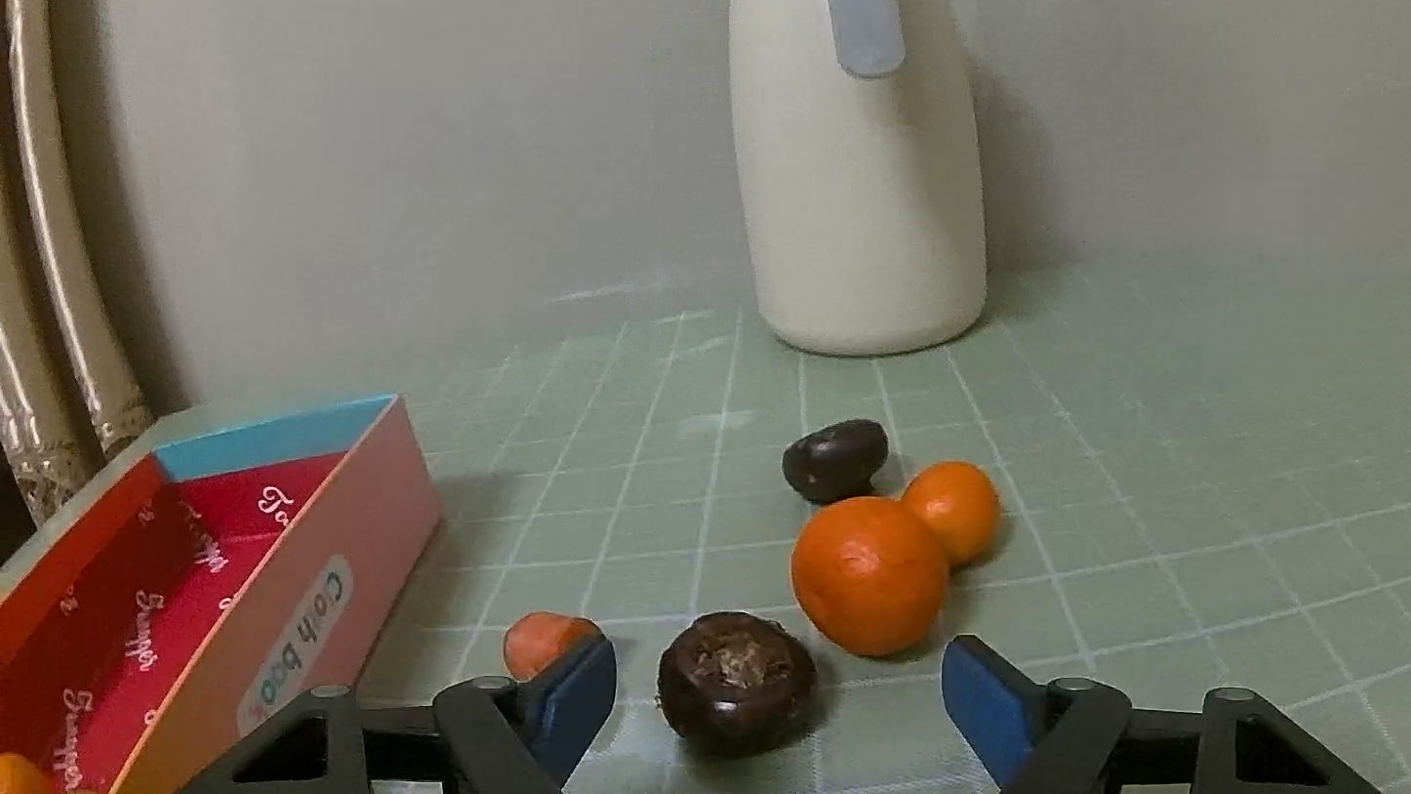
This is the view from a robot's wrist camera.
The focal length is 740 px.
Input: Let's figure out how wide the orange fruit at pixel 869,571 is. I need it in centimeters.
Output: 4.1cm
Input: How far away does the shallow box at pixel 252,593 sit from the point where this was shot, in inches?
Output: 6.2in
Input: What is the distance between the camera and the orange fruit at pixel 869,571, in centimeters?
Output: 17.3cm
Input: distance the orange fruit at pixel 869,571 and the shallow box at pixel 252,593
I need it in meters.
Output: 0.163m
